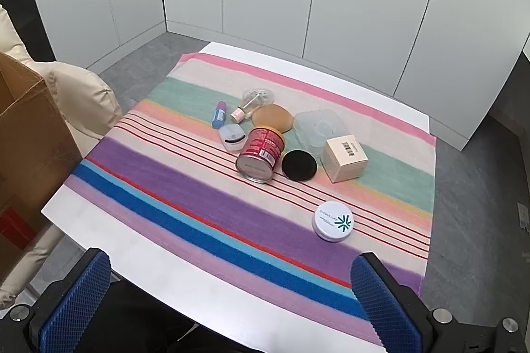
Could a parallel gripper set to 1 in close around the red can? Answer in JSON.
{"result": false}
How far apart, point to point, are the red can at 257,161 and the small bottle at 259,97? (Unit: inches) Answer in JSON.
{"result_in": 6.0}
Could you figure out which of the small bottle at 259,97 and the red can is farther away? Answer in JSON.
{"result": "small bottle"}
